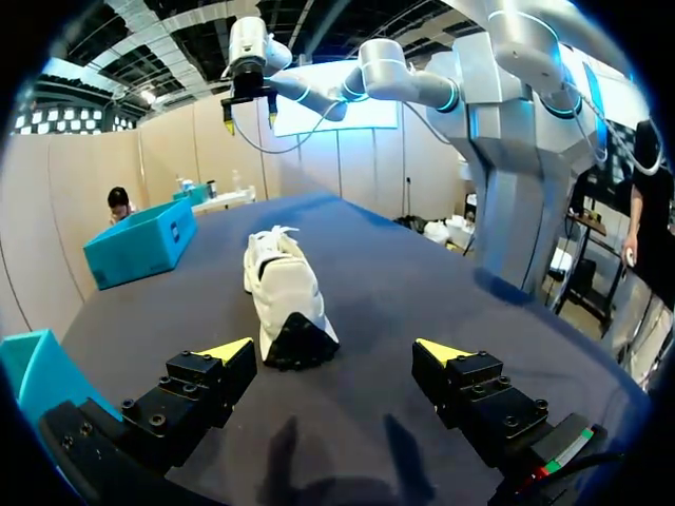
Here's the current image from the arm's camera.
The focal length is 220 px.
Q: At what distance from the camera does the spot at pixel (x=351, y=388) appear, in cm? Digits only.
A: 20.0
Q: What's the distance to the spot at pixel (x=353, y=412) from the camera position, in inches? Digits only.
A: 6.9
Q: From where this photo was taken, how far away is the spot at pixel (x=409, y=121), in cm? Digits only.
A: 220.2
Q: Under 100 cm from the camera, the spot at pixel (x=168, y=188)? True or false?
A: False.
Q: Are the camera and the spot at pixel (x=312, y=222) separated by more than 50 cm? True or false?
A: True.
